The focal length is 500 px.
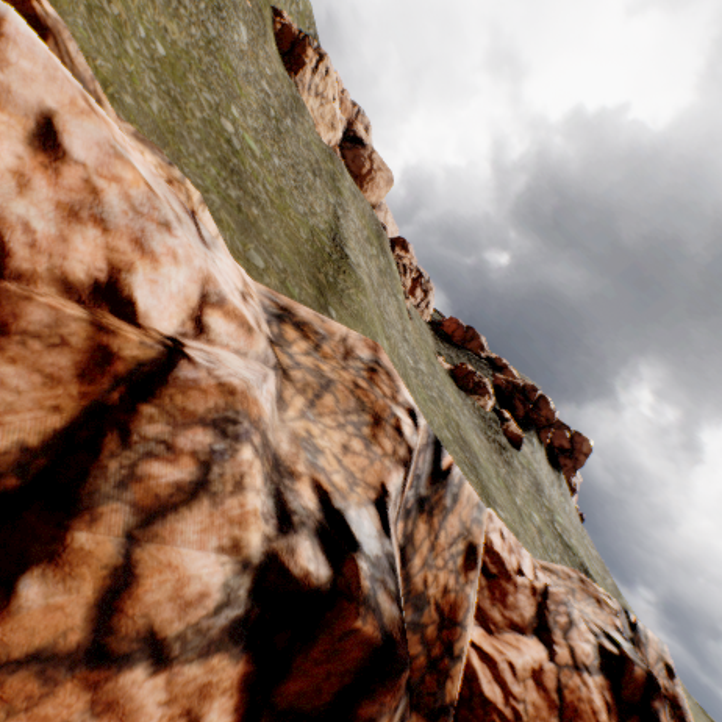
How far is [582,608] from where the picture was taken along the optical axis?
18.4m

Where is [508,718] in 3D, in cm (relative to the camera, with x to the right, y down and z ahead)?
(369, 905, 1314)

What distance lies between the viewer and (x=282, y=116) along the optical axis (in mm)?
45483

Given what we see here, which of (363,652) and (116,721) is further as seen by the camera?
(363,652)

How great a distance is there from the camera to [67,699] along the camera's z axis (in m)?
3.48

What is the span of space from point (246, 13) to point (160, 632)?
55984 millimetres

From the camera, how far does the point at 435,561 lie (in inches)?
357

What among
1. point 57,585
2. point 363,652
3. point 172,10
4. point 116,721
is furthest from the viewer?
point 172,10

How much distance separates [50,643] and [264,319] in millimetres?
4784

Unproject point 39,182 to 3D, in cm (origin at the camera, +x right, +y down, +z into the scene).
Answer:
(-264, -147, 388)

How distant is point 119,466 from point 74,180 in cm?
249

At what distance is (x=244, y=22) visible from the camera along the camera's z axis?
44.7m

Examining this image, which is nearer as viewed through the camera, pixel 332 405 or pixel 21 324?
pixel 21 324

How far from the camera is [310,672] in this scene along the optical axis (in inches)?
202

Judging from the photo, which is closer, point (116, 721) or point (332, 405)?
point (116, 721)

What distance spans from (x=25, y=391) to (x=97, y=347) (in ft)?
2.08

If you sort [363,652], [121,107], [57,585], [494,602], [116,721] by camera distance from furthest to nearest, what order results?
[121,107]
[494,602]
[363,652]
[116,721]
[57,585]

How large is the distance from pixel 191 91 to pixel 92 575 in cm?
3256

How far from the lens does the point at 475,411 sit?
2325 inches

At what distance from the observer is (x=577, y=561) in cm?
5321

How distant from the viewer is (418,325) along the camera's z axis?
61030mm

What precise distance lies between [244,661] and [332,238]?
36.7 metres

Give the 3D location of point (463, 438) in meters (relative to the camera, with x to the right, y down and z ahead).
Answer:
(9.02, 6.91, 45.88)
